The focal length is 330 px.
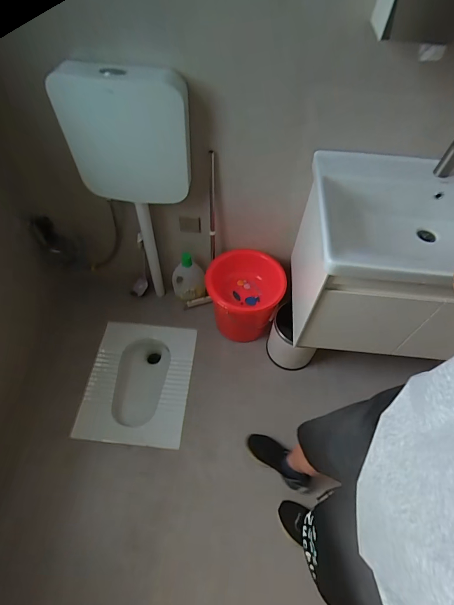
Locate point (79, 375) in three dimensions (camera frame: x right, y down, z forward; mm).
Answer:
(-708, 349, 1578)

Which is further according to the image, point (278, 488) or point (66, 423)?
point (66, 423)

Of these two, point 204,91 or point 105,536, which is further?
point 105,536

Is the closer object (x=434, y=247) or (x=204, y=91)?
(x=204, y=91)

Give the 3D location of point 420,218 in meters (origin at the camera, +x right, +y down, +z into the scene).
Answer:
(0.644, -0.279, 1.094)

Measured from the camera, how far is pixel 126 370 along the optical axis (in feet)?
5.316

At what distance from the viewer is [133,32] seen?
36.90 inches

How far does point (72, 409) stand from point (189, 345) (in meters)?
0.598

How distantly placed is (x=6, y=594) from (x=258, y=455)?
3.062 feet

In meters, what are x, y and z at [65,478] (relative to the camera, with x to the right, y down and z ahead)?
(-0.642, 0.701, 1.304)

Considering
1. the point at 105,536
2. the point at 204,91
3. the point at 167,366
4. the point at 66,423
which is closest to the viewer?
the point at 204,91

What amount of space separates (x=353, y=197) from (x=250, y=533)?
1.242 metres

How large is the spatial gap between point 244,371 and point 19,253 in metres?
1.123

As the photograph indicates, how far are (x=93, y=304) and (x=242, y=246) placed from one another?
31.40 inches

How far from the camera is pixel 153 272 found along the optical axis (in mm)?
1634

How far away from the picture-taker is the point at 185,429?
1.424 metres

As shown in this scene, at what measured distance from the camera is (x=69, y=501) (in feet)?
4.141

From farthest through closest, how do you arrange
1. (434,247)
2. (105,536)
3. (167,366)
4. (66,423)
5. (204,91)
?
(167,366) > (66,423) > (105,536) > (434,247) > (204,91)

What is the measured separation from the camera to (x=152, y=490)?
4.229ft

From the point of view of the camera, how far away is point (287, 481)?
126.8 cm

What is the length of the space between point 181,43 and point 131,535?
1622 millimetres

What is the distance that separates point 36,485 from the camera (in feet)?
4.150

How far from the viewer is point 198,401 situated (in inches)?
59.00
